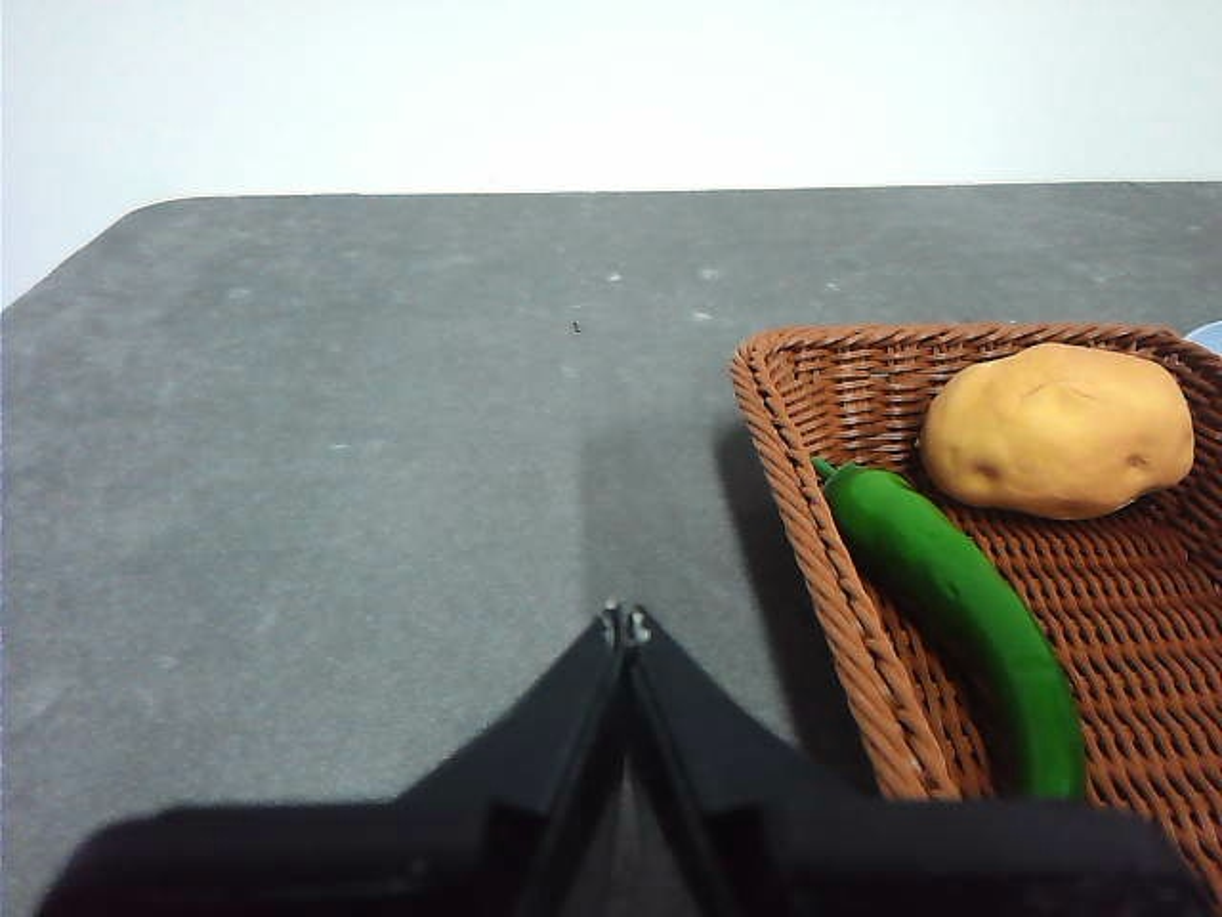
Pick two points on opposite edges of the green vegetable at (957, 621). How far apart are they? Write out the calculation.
Physical span ≈ 3.2 cm
Edge pixels: (927, 641), (1013, 587)
Span in the image = √((1013 − 927)² + (641 − 587)²) = 102 px
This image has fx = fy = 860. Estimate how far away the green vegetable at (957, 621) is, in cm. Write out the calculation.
Depth = focal length × physical span ÷ span in the image = 860 × 3.2 ÷ 102 = 27.0 cm
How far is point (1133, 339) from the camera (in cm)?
35.8
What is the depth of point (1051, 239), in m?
0.651
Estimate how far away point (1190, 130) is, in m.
0.777
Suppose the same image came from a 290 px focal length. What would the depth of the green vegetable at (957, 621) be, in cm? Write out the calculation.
Depth = focal length × physical span ÷ span in the image = 290 × 3.2 ÷ 102 = 9.1 cm
